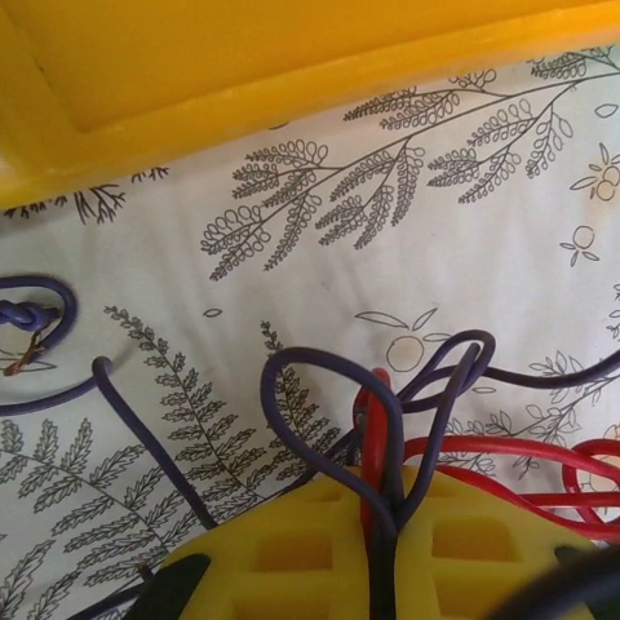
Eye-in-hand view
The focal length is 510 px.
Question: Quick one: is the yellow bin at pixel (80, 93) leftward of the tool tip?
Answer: yes

